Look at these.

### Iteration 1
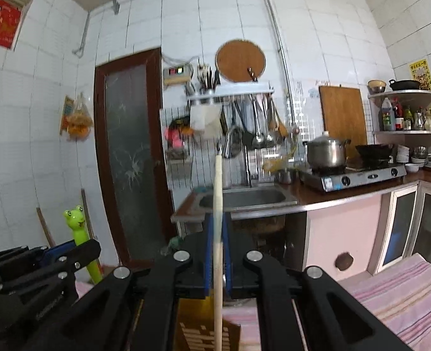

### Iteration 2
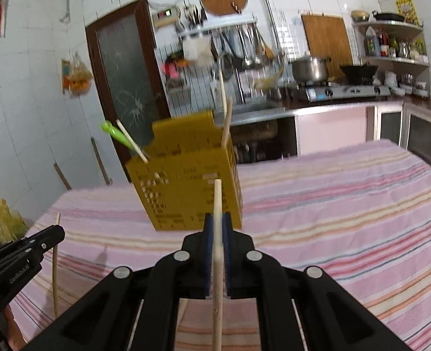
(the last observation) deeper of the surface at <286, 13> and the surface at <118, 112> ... The surface at <118, 112>
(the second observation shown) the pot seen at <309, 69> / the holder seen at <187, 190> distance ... 1.11 metres
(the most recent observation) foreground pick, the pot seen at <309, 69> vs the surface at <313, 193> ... The surface at <313, 193>
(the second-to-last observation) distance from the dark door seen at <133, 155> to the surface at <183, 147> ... 0.44 metres
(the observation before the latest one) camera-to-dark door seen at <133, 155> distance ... 1.44 metres
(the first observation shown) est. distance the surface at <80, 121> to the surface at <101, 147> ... 0.29 metres
